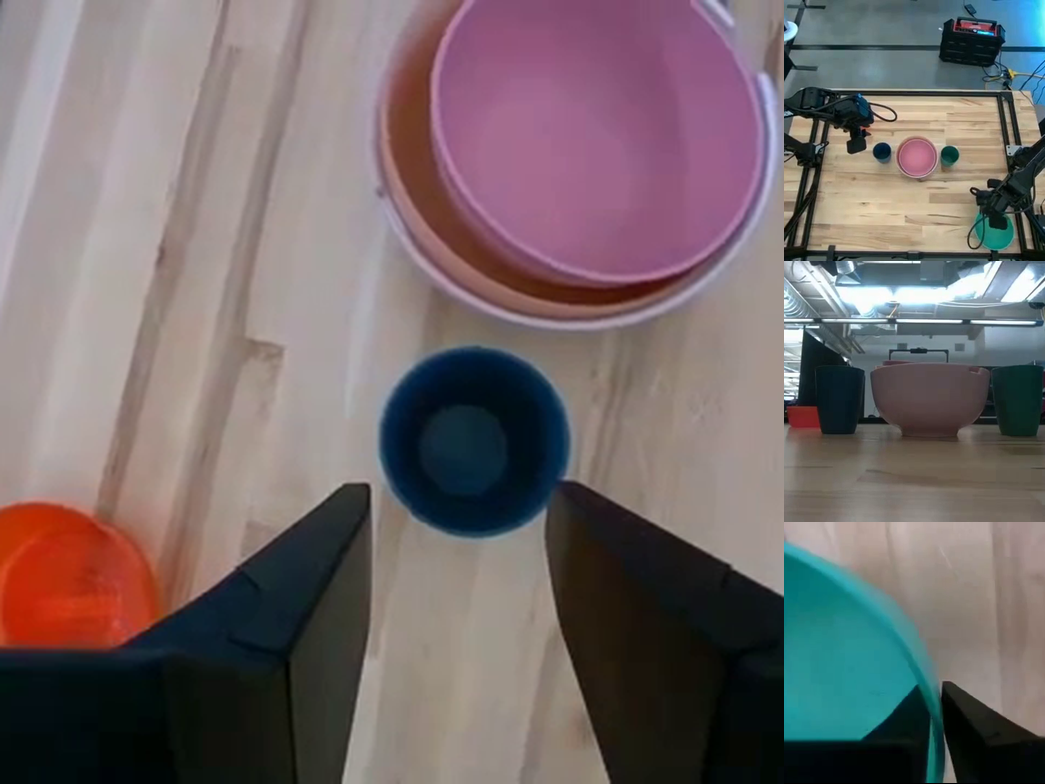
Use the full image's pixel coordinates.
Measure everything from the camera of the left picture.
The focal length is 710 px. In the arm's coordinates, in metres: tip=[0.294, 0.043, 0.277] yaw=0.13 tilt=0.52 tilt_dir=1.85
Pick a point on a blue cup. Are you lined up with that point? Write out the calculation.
Blue cup: pixel (473, 445)
Where the gripper would land: (447, 516)
Offset right in the image ≈ 0.015 m
Offset up in the image ≈ 0.037 m
Image right, in the arm's axes = (cos(yaw), sin(yaw)) = (cos(0.13), sin(0.13)) = (0.992, 0.130)
Image up, in the arm's axes = (-sin(yaw), cos(yaw)) = (-0.130, 0.992)
Move = offset right * image right + offset up * image up = 0.015 * (0.992, 0.130) + 0.037 * (-0.130, 0.992) = (0.010, 0.039) m
Goal = tip + move = (0.294, 0.043) + (0.010, 0.039) = (0.304, 0.082) m
Length of the move = sqrt(0.010^2 + 0.039^2) = 0.040 m
Lined up (within 0.02 m)? 0.040 >= 0.02, so no
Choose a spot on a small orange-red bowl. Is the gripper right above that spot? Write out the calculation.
Small orange-red bowl: pixel (36, 578)
Where the gripper would land: (447, 516)
Offset right in the image ≈ -0.234 m
Offset up in the image ≈ -0.036 m
Image right, in the arm's axes = (cos(yaw), sin(yaw)) = (cos(0.13), sin(0.13)) = (0.992, 0.130)
Image up, in the arm's axes = (-sin(yaw), cos(yaw)) = (-0.130, 0.992)
Move = offset right * image right + offset up * image up = -0.234 * (0.992, 0.130) + (-0.036) * (-0.130, 0.992) = (-0.227, -0.066) m
Goal = tip + move = (0.294, 0.043) + (-0.227, -0.066) = (0.067, -0.023) m
Length of the move = sqrt((-0.227)^2 + (-0.066)^2) = 0.236 m
Lined up (within 0.02 m)? 0.236 >= 0.02, so no
